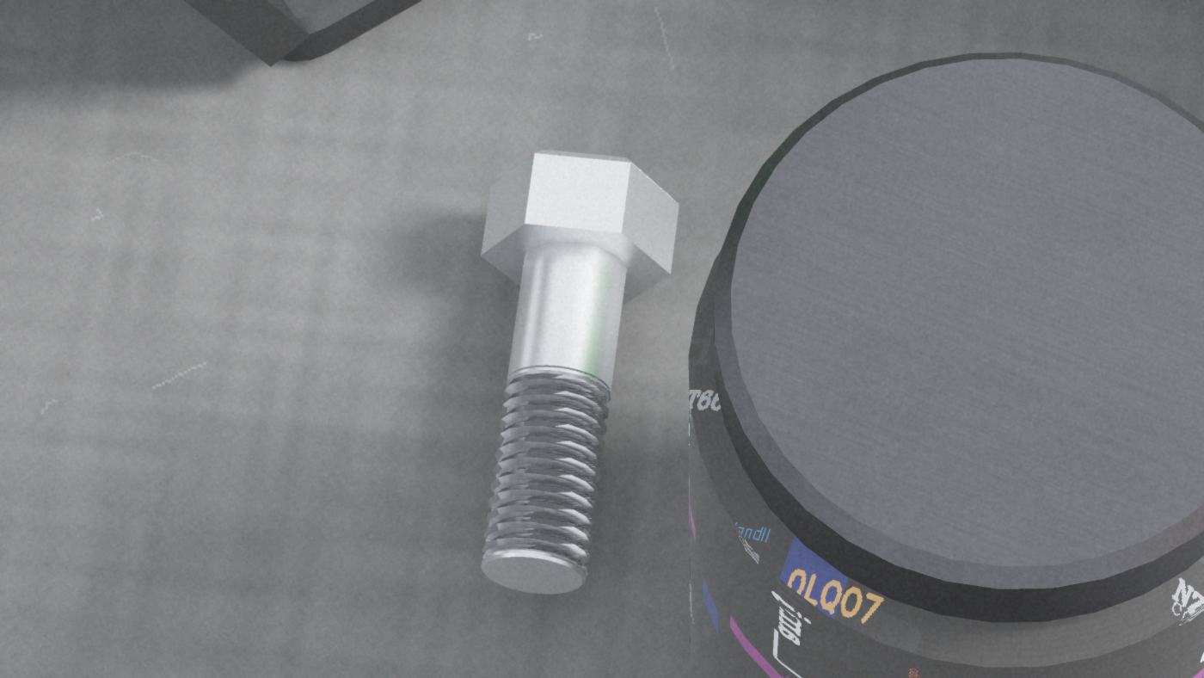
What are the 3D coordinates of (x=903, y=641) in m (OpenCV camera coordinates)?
(0.036, 0.036, 0.456)

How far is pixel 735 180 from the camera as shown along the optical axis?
597 mm

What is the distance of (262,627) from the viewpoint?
0.57 meters

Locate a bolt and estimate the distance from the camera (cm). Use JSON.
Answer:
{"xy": [563, 348], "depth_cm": 56.4}

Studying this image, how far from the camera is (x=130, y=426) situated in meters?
0.58

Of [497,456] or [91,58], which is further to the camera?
[91,58]

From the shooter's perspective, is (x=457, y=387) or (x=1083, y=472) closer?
(x=1083, y=472)

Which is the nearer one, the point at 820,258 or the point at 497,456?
the point at 820,258

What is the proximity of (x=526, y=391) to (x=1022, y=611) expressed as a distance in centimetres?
13.3

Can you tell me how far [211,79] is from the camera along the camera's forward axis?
0.61 meters

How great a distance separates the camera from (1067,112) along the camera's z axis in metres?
0.46

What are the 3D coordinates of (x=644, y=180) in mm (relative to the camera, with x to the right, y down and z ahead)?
(6, -24, 574)

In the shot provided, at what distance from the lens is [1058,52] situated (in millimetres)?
606

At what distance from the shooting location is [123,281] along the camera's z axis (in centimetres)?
59.3

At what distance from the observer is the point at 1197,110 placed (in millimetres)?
601

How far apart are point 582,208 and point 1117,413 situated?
0.458 ft

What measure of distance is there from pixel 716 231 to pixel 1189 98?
0.08m

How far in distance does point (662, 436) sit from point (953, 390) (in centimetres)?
13.6
